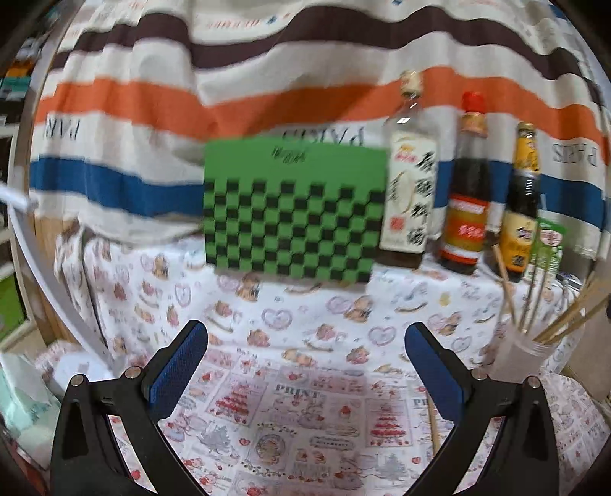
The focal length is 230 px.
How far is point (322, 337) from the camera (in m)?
0.281
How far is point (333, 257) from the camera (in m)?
0.224
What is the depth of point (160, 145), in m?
0.242
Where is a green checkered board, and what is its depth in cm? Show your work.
Pixel: (296, 209)
Edge pixels: (285, 275), (298, 141)
Size in the image = √((298 - 285)² + (275 - 141)²) = 135 px
True size ≈ 12.9 cm
Distance = focal length × true size / size in the image = 230 × 12.9 / 135 = 22.0 cm
